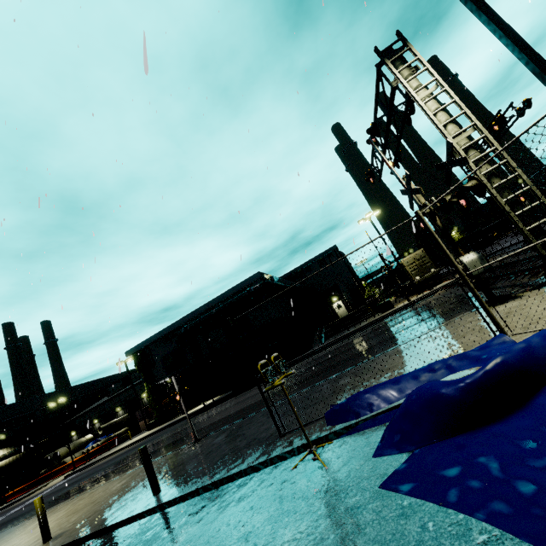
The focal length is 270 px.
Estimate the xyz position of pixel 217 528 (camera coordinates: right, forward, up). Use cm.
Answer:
(-86, 425, -397)

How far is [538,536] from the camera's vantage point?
1.90m

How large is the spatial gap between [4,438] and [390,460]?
69.7 metres

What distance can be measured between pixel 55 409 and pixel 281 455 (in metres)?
71.6

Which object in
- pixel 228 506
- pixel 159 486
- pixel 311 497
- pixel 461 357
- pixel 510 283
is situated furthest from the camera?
pixel 510 283

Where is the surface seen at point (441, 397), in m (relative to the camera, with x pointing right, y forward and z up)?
(2.25, 3.65, -1.67)

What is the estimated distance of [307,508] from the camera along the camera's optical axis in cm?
362

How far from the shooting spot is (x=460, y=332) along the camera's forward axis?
7410 mm

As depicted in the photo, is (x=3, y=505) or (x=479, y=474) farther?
(x=3, y=505)

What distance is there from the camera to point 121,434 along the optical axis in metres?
45.7

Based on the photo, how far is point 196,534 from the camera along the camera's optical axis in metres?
4.40

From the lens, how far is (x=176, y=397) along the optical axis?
1126cm

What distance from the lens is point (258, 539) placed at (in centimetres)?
349

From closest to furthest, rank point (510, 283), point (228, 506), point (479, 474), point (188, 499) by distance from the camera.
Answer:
point (479, 474)
point (228, 506)
point (188, 499)
point (510, 283)

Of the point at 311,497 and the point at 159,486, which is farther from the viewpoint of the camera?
the point at 159,486

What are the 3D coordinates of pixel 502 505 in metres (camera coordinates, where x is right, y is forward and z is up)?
(1.87, 2.22, -1.89)

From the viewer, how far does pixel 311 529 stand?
10.5ft

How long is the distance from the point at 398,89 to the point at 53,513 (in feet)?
76.0

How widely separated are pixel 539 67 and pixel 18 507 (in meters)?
47.4

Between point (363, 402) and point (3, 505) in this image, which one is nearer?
point (363, 402)

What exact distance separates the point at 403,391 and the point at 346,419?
1228mm

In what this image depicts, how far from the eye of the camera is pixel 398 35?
8922 millimetres

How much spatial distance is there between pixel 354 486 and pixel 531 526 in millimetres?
2014
